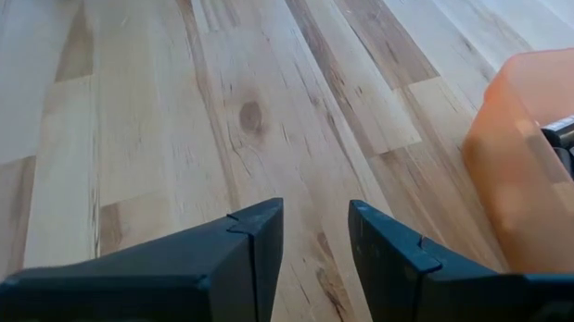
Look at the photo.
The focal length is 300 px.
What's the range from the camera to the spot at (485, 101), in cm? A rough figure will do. 17 cm
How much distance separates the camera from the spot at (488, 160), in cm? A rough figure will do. 18 cm
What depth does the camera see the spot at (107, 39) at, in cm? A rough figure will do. 28 cm
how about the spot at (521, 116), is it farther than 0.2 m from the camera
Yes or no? no
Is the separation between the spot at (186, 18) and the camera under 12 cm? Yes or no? no
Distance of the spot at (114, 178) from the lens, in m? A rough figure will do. 0.21 m
